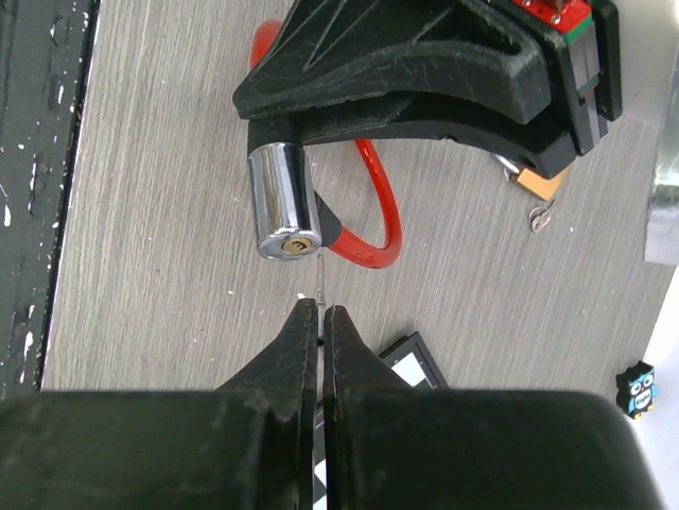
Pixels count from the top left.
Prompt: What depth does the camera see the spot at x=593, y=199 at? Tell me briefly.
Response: Roughly 52.2 cm from the viewpoint.

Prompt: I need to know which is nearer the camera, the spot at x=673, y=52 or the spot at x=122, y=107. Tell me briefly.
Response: The spot at x=673, y=52 is nearer the lens.

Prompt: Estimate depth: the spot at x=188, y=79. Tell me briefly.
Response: Somewhere near 33.3 cm.

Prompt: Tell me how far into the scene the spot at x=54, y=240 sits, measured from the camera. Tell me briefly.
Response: Somewhere near 32.4 cm.

